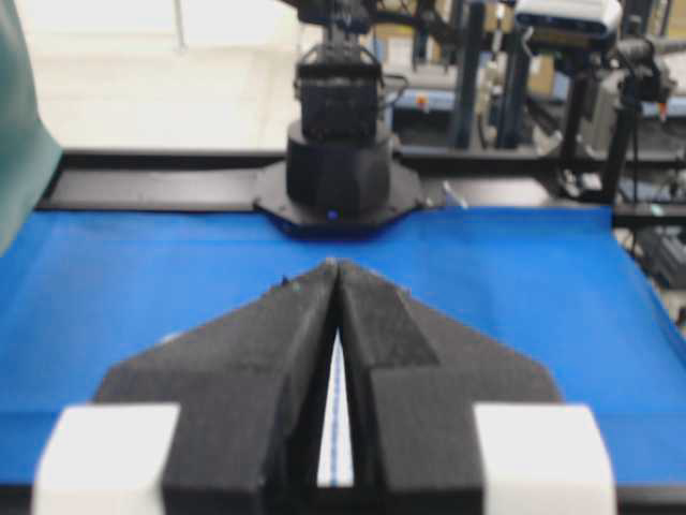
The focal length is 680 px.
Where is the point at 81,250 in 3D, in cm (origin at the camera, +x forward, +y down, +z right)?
(75.0, -0.3, -27.4)

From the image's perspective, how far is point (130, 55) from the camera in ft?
14.838

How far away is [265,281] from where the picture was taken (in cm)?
69.7

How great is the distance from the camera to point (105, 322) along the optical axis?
0.363ft

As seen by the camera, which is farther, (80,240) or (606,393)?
(80,240)

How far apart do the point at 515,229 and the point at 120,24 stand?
4.122 meters

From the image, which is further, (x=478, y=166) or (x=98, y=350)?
(x=478, y=166)

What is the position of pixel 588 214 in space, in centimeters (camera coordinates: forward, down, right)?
(80.6, -4.7, 30.5)

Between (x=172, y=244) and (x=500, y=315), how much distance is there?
0.662 m

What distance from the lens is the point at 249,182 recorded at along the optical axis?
92.1 centimetres

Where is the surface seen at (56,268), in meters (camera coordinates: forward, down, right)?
(0.715, 0.016, -0.289)

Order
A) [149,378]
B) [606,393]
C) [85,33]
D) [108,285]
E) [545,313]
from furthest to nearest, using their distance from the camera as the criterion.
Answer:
[85,33], [108,285], [545,313], [606,393], [149,378]

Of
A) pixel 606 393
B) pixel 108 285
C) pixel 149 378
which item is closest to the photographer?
pixel 149 378

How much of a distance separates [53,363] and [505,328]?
84 mm

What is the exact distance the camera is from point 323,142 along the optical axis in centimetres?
77.1

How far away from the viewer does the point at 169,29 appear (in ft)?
14.244

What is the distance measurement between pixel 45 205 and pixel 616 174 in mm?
713

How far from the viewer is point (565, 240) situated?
0.775m

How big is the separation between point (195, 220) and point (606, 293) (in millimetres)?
463

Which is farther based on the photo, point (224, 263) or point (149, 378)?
point (224, 263)

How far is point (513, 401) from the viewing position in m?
0.060

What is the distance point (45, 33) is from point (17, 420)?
487.2cm

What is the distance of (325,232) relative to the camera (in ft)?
2.567
